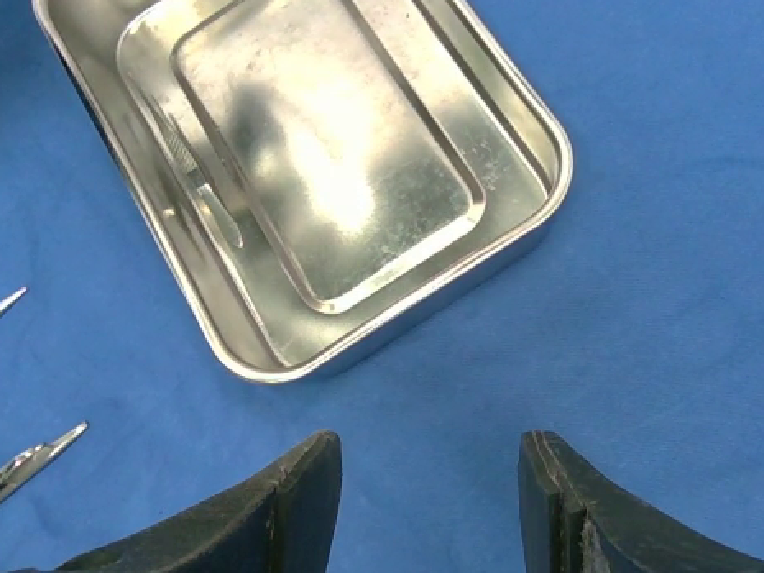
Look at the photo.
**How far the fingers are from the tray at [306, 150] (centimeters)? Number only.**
20.8

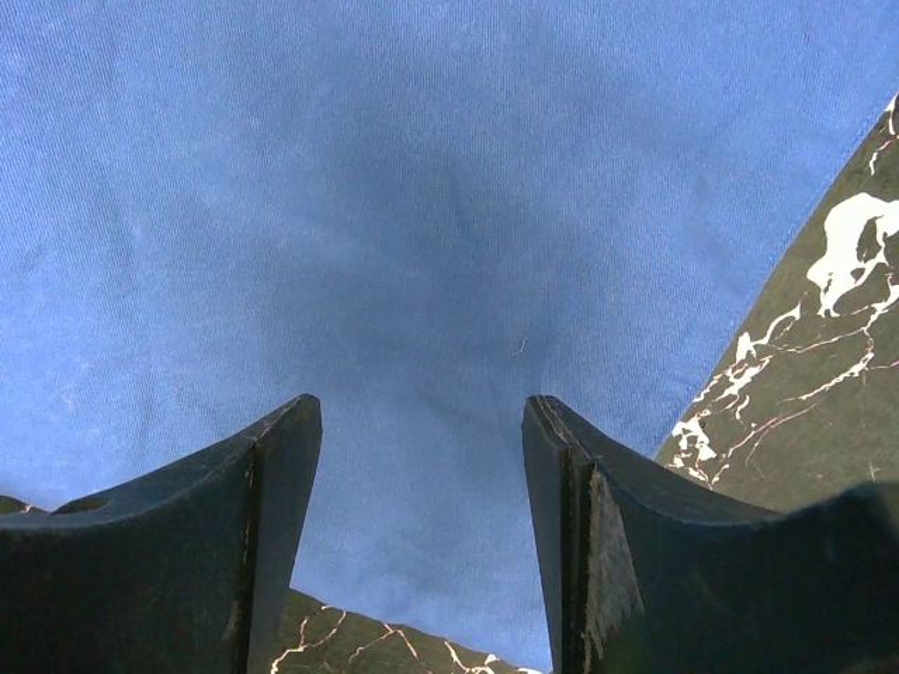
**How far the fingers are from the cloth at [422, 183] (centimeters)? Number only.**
6.7

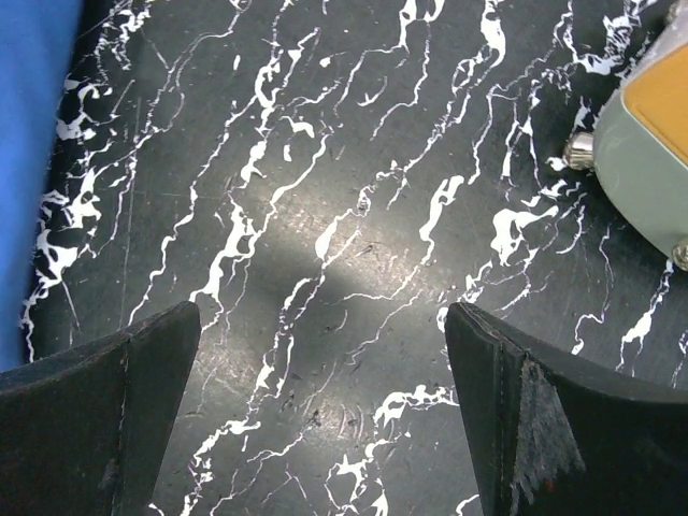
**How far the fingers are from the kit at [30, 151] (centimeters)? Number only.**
19.7

